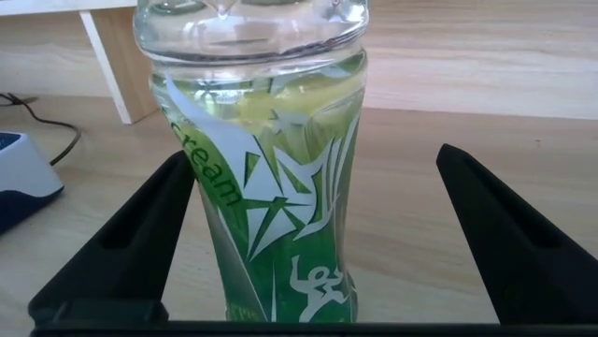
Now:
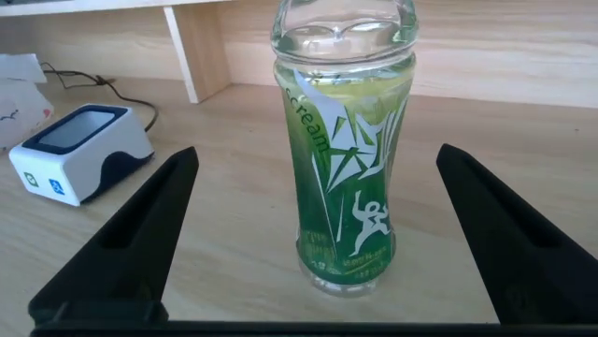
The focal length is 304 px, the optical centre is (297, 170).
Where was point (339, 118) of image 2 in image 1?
[249, 155]
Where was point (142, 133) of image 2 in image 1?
[45, 165]
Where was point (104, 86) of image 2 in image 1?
[20, 106]
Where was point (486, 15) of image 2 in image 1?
[440, 23]
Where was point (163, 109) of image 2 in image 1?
[89, 131]
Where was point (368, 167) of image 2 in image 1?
[306, 223]
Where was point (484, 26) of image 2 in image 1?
[438, 35]
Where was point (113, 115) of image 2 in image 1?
[2, 143]
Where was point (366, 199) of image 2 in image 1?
[309, 265]
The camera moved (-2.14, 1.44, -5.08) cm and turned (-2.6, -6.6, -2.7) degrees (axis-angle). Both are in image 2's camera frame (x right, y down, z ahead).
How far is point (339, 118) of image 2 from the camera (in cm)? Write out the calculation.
Same point in image 1: (249, 155)
Lens distortion: small
With the camera's turn undone = (249, 155) rotated by (2.6, 6.6, 2.7) degrees = (285, 140)
Parallax in x = 285 - 339 = -54 px
Pixels from centre = 285 - 297 = -12 px
Depth = (focal length * move right - pixels from centre * move ahead) / parallax = (304 * (-2.14) - (-12) * (-5.08)) / (-54) = (-650.56 - 60.96) / (-54) = -711.52 / (-54) = 13.2 cm
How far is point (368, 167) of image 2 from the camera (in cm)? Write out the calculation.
Same point in image 1: (306, 223)
Lens distortion: small
With the camera's turn undone = (306, 223) rotated by (2.6, 6.6, 2.7) degrees = (339, 211)
Parallax in y = 211 - 167 = 44 px
Pixels from centre = 211 - 170 = 41 px
Depth = (focal length * move down - pixels from centre * move ahead) / parallax = (304 * 1.44 - 41 * (-5.08)) / 44 = (437.76 - (-208.28)) / 44 = 646.04 / 44 = 14.7 cm
